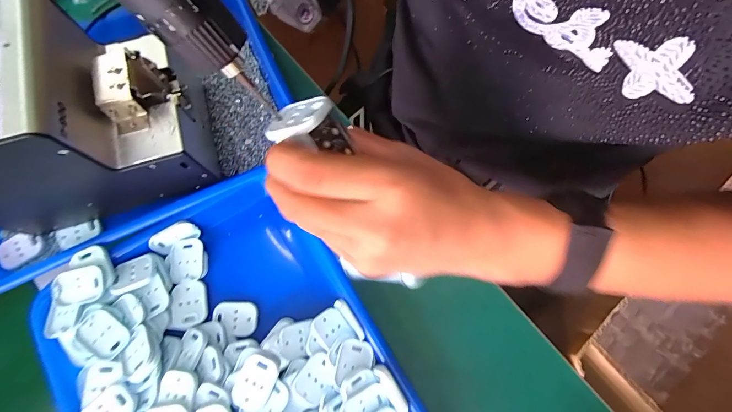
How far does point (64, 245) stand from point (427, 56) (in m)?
0.384

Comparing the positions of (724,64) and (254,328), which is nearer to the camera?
(724,64)

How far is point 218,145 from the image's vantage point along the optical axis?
1.208ft

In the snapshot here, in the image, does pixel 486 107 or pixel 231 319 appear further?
pixel 231 319

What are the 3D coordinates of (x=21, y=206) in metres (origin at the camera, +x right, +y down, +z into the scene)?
(-0.306, 0.001, 0.312)

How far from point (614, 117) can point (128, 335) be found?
0.389 m

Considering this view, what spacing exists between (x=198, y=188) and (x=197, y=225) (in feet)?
0.119

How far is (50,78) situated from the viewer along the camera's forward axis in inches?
9.47

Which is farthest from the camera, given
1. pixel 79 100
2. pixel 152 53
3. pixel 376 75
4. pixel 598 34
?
pixel 376 75

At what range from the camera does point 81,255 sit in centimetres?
30.7

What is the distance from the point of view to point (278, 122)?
0.212 m

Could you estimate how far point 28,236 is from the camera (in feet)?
1.089

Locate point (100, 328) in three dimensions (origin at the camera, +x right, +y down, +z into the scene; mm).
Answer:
(-223, 103, 295)

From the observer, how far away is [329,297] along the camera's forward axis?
0.326 metres

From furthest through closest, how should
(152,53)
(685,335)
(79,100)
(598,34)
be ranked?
1. (685,335)
2. (152,53)
3. (79,100)
4. (598,34)

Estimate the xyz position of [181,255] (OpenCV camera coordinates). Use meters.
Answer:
(-0.175, 0.047, 0.334)

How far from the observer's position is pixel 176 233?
12.86 inches

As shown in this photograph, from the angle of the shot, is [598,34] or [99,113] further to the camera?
[99,113]

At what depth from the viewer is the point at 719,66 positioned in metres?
0.142

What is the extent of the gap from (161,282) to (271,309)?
101 mm

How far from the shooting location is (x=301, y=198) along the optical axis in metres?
0.177

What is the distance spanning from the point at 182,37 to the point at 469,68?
0.212m

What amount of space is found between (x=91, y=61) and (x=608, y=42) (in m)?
0.367
